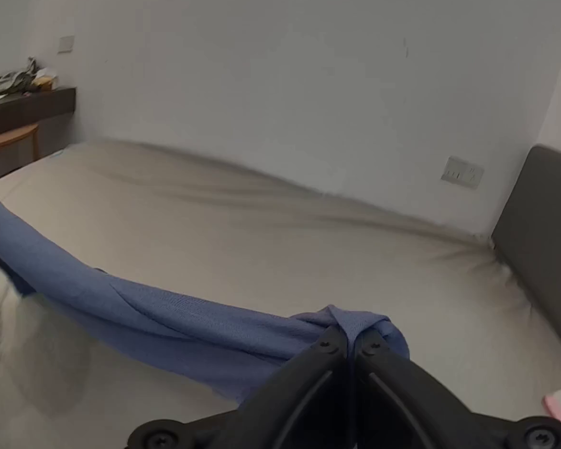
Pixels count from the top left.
The additional distance from the camera to the spot at (227, 172), beyond the spot at (240, 234), is 34.1 centimetres.
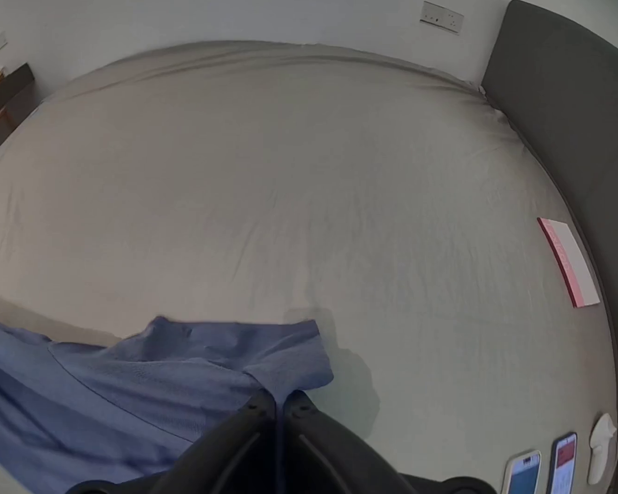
The additional distance from the camera to the spot at (448, 139), beyond the spot at (121, 163), is 14.3 centimetres.
